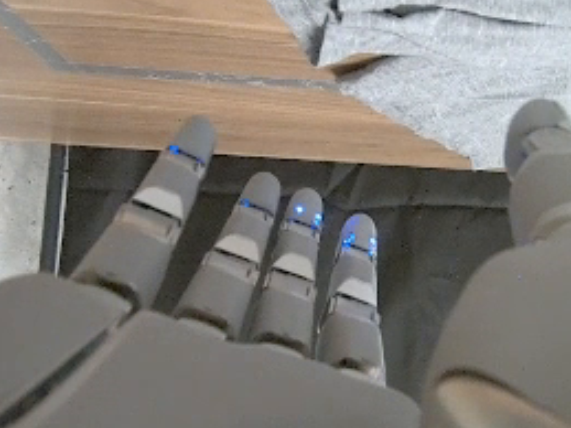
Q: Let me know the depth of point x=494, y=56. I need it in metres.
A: 0.297 metres
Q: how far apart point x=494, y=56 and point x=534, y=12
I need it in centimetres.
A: 4.6 centimetres
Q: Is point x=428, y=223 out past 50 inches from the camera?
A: No
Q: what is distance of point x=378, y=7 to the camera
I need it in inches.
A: 9.4 inches
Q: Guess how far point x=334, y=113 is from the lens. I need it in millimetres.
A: 475 millimetres
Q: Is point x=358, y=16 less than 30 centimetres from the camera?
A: Yes
